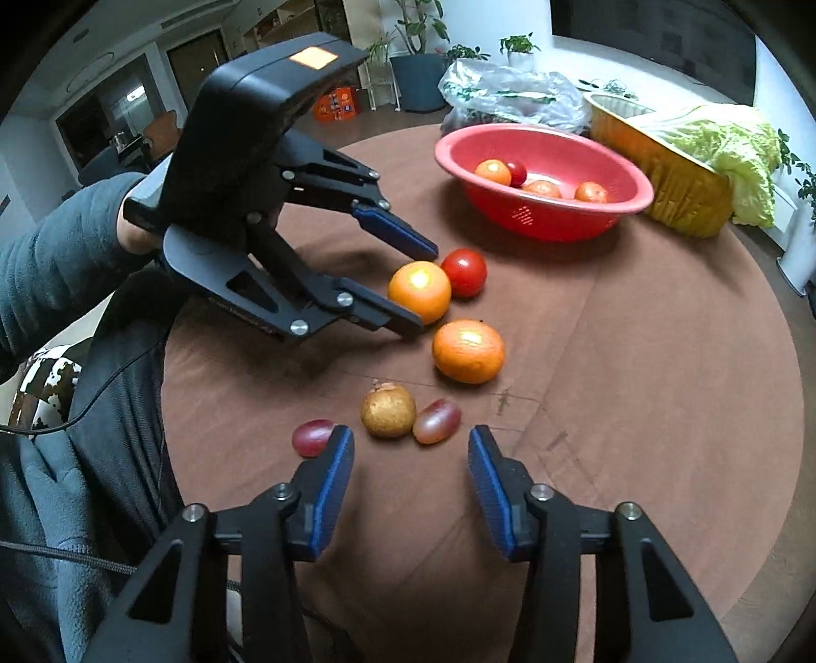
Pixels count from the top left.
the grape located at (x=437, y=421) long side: 2.6 cm.
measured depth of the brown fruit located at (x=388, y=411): 13.9 cm.
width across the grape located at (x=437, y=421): 1.8 cm.
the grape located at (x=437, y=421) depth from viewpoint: 14.4 cm.
